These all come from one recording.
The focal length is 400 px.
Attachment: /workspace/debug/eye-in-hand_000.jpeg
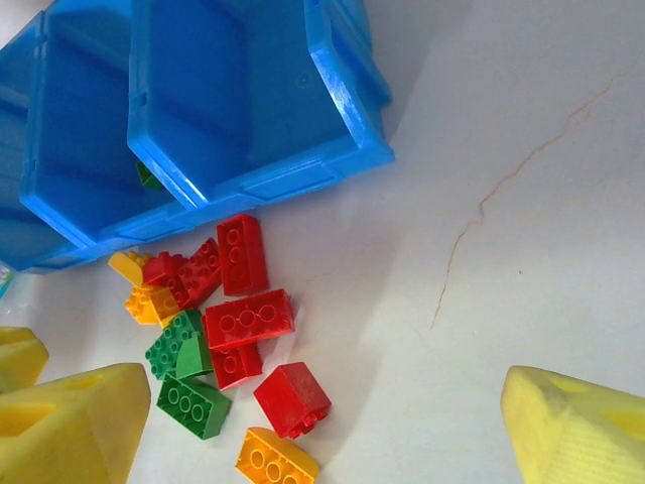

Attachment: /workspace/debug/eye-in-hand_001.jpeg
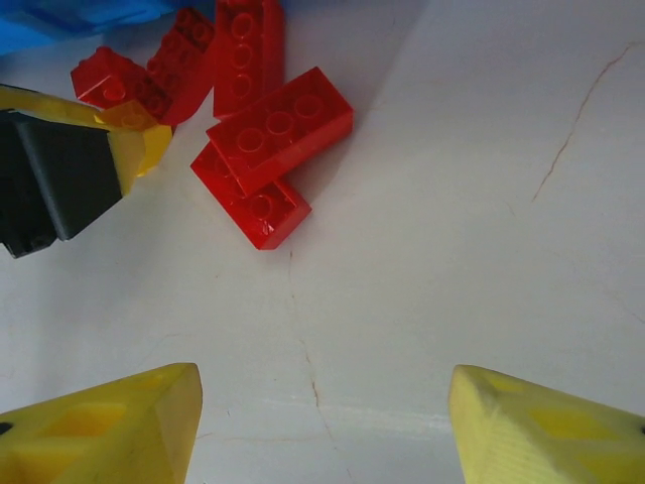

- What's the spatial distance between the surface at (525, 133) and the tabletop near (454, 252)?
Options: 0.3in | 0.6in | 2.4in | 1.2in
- 2.4in
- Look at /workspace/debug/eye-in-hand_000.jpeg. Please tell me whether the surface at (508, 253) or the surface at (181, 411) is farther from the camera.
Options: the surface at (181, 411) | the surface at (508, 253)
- the surface at (181, 411)
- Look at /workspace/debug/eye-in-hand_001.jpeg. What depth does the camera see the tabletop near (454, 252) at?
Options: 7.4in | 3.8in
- 7.4in
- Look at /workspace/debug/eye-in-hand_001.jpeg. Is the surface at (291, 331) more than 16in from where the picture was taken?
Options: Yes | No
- No
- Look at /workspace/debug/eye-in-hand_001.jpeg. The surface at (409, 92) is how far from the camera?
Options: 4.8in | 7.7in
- 7.7in
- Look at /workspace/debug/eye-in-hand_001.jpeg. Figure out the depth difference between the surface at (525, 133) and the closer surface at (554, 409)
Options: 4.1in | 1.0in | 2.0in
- 4.1in
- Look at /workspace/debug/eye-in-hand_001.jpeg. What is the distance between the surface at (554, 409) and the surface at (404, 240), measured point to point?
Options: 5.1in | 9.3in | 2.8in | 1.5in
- 5.1in
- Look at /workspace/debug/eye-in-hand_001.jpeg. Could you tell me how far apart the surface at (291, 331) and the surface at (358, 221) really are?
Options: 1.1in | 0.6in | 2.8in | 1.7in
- 2.8in
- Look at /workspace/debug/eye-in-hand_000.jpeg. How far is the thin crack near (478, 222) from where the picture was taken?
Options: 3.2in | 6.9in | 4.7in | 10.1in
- 10.1in
